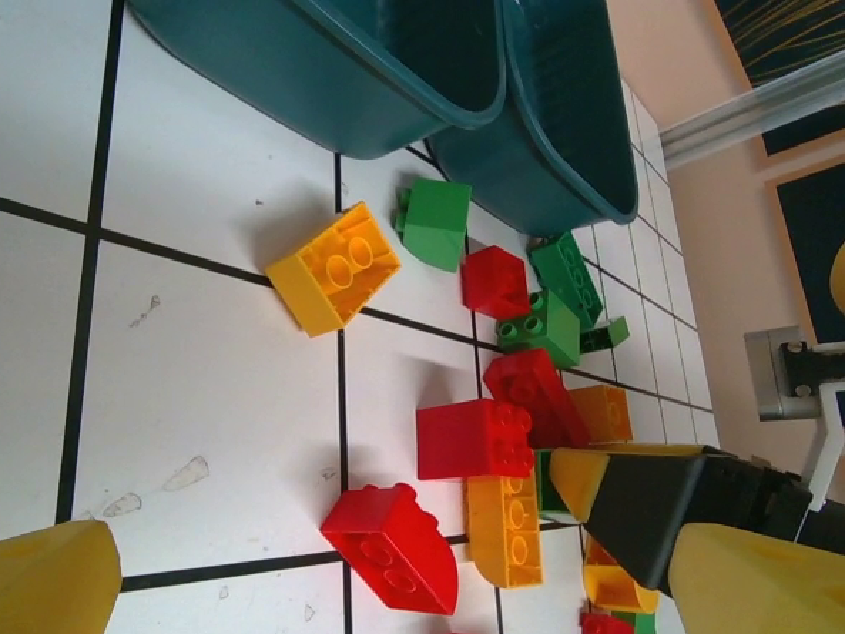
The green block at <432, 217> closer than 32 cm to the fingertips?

Yes

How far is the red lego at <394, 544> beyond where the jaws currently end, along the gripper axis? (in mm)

69 mm

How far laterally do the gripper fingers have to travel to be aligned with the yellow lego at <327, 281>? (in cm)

2.4 cm left

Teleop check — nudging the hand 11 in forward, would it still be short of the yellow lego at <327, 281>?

No

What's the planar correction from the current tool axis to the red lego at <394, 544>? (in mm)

1 mm right / 70 mm down

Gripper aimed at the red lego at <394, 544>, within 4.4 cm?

No

